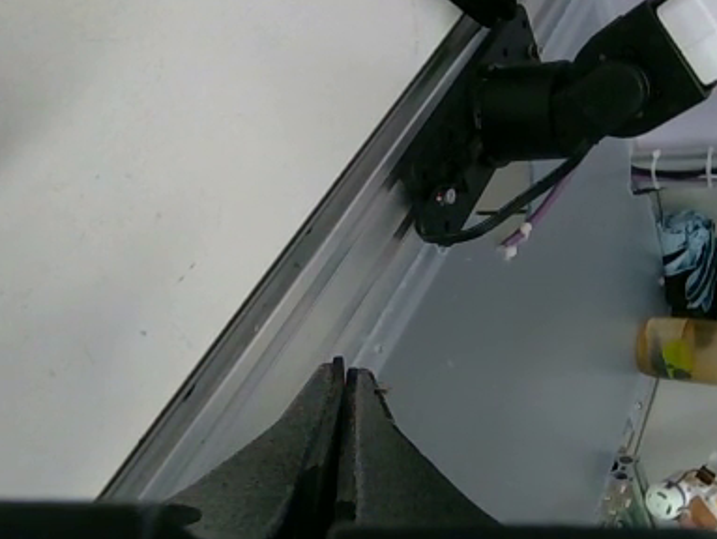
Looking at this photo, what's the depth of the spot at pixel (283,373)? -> around 36.5cm
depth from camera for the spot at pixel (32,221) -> around 26.2cm
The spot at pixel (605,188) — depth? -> around 72.7cm
